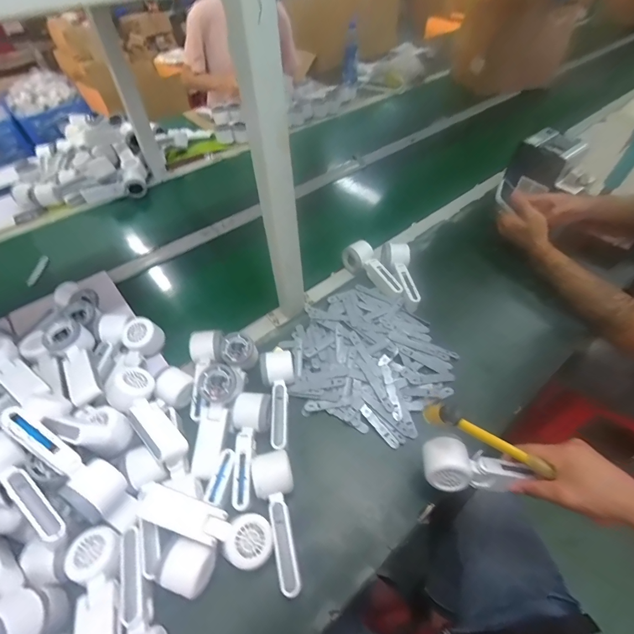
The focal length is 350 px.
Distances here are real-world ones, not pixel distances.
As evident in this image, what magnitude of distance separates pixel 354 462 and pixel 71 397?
0.439 metres

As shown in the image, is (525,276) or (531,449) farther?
(525,276)

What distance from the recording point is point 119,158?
1.028 m

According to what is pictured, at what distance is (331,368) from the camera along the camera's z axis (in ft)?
2.012

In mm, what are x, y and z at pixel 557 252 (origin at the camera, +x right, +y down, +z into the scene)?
(510, -137, 736)

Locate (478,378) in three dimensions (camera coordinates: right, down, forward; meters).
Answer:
(0.296, 0.113, 0.636)

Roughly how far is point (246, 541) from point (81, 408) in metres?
0.311

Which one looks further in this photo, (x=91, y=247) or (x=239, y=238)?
(x=91, y=247)

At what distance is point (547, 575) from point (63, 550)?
714 mm

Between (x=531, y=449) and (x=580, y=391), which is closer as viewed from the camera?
(x=531, y=449)

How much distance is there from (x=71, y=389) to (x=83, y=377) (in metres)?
0.024

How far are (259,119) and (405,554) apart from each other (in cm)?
112.6

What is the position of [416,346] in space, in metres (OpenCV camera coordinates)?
(0.185, 0.055, 0.645)

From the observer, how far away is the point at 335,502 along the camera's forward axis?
0.507m

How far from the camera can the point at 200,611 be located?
422mm

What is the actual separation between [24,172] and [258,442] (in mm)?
1093

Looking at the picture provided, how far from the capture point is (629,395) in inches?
32.10

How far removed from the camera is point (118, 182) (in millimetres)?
984

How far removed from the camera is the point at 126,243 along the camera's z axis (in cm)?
105.3

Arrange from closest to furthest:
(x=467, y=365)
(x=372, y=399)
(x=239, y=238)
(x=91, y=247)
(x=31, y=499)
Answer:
(x=31, y=499), (x=372, y=399), (x=467, y=365), (x=239, y=238), (x=91, y=247)

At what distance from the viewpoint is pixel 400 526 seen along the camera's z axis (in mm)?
476

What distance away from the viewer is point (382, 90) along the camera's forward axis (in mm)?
1585

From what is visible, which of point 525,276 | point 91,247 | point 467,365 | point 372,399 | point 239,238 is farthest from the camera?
point 91,247
